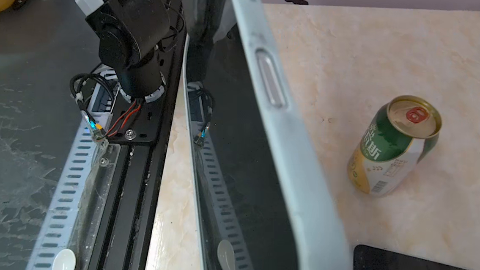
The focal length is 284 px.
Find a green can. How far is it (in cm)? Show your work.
Pixel: (393, 144)
Opposite edges: (370, 124), (415, 165)
Span in the image = sqrt((415 - 370)**2 + (165 - 124)**2) = 61 px
Actual span ~ 6.2 cm
Distance = focal length * actual span / span in the image = 284 * 6.2 / 61 = 28.9 cm
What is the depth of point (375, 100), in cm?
46.0
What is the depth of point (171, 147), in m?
0.406
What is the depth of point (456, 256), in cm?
33.9
